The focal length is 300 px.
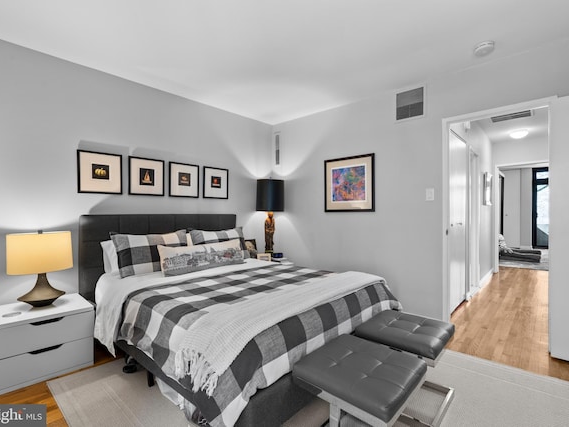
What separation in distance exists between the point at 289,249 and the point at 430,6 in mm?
3400

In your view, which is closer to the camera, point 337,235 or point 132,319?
point 132,319

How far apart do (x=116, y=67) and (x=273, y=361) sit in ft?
10.1

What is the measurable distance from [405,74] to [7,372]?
418cm

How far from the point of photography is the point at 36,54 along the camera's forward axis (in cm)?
273

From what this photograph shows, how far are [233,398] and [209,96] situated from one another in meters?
3.34

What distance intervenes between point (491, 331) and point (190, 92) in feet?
14.0

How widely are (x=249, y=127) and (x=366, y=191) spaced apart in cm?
202

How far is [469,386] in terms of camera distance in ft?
6.93

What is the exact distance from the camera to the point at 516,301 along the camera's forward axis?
3.96 meters

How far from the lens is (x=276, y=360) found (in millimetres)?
1578

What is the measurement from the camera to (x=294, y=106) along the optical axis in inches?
161

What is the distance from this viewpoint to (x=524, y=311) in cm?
357

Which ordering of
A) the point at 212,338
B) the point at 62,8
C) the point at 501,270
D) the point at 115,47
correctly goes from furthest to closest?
1. the point at 501,270
2. the point at 115,47
3. the point at 62,8
4. the point at 212,338

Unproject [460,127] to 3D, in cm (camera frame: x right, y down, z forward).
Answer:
(222, -108, 368)

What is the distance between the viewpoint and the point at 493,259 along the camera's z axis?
5676 mm

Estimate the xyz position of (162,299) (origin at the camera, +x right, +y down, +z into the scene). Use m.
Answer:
(-0.81, 0.58, 2.04)

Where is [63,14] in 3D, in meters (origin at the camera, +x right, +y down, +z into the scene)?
(-1.60, -1.45, 2.26)

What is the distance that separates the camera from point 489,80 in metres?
2.80

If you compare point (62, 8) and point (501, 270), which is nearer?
point (62, 8)

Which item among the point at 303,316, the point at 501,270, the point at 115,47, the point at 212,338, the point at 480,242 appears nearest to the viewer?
the point at 212,338

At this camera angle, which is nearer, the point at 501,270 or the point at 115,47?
the point at 115,47

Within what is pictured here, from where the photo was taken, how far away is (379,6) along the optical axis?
82.4 inches
